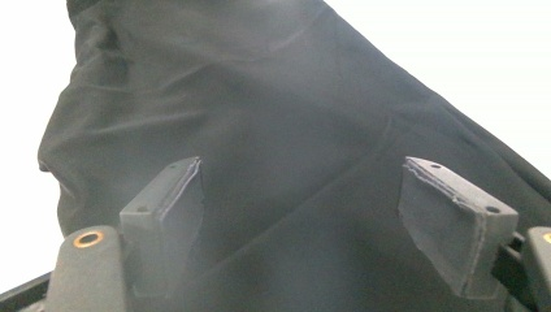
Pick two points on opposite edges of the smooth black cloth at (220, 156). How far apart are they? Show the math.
Physical span: about 26.4 cm
Opposite edges: (39, 156), (519, 156)
Apparent span = 519 - 39 = 480 px
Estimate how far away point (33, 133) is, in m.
0.178
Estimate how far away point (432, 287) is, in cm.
11.1
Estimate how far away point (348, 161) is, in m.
0.148
